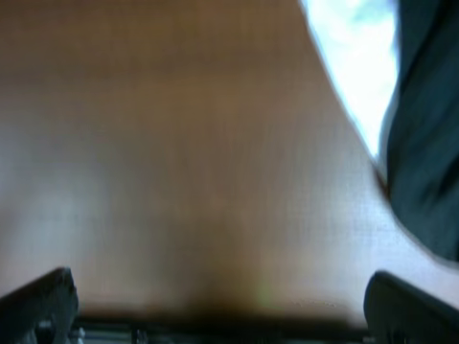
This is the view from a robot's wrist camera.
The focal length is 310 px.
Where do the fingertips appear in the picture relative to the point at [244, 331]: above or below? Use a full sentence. The fingertips appear above the point at [244, 331] in the picture.
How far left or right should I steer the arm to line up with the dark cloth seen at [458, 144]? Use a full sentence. The left/right displacement of the dark cloth seen at [458, 144] relative to the tool tip is 15.9 cm right.
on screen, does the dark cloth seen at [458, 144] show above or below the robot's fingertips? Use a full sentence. The dark cloth seen at [458, 144] appears above the robot's fingertips in the camera image.
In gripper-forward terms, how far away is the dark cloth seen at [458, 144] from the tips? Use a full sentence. The axial distance from the jaws to the dark cloth seen at [458, 144] is 12.5 cm.
